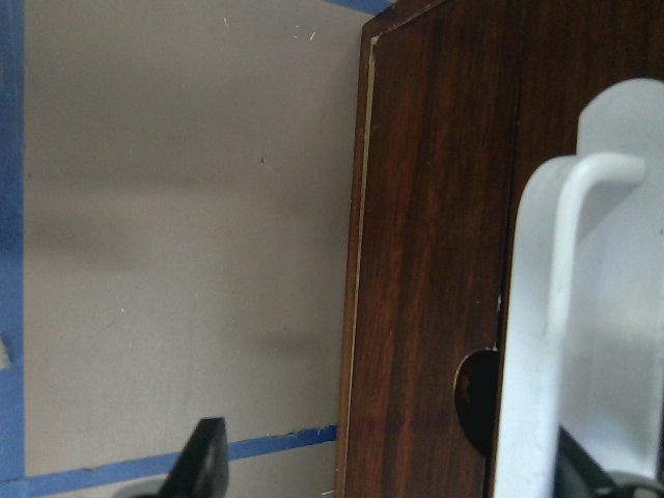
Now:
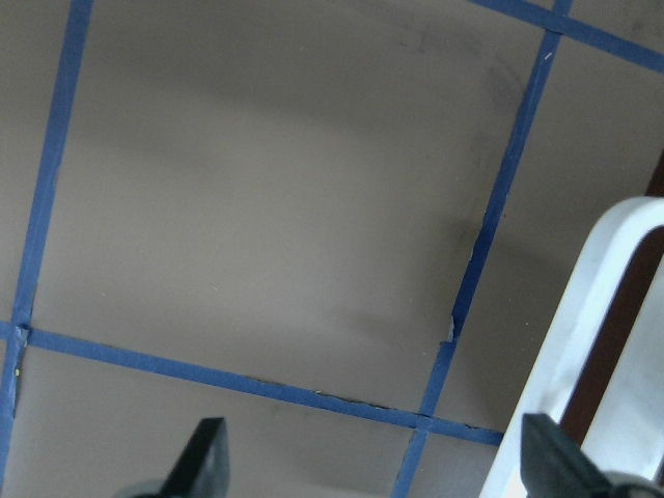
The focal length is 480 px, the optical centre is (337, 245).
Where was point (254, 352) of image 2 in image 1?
out of view
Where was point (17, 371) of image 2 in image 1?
out of view
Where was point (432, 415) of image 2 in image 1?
[25, 475]
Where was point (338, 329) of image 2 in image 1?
out of view
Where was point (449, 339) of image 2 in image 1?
[10, 365]
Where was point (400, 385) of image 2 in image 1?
out of view
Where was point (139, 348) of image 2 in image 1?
out of view
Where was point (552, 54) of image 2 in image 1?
out of view
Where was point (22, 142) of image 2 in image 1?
out of view
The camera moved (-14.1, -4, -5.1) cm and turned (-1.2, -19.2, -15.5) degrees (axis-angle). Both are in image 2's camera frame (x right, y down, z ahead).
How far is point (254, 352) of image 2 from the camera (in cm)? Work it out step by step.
In image 1: out of view, so can't triangulate
Depth by eye ≈ 27.9 cm
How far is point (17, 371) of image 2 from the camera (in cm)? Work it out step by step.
In image 1: out of view, so can't triangulate
Depth by eye ≈ 26.6 cm
